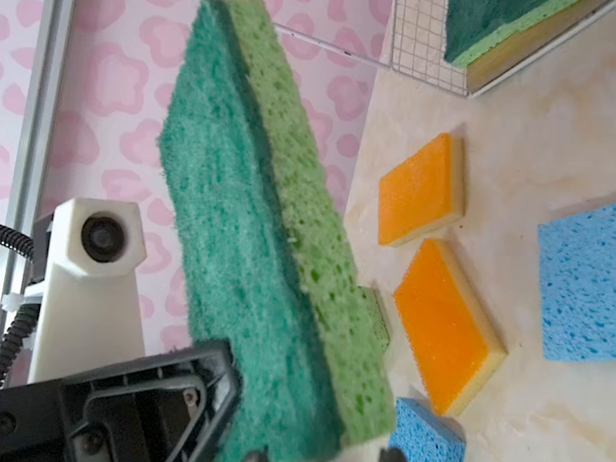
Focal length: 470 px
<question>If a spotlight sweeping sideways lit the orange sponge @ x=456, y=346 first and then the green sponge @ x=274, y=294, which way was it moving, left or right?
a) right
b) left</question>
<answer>b) left</answer>
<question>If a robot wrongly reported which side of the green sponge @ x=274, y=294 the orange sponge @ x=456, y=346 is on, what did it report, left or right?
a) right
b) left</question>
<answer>b) left</answer>
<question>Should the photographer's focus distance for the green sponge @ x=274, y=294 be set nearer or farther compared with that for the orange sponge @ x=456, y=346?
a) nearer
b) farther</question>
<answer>a) nearer</answer>
